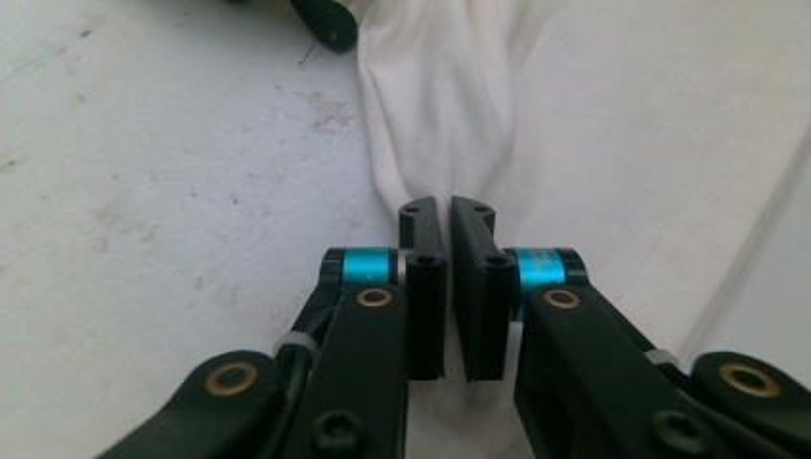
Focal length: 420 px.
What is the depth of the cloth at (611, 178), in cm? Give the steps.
Real span ~ 12.7 cm
Endpoints: (375, 178), (783, 178)
Apparent span = 783 - 375 = 408 px
Distance = focal length * real span / apparent span = 420 * 12.7 / 408 = 13.1 cm
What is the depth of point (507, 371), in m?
0.091
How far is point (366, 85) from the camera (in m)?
0.151
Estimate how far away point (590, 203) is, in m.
0.126
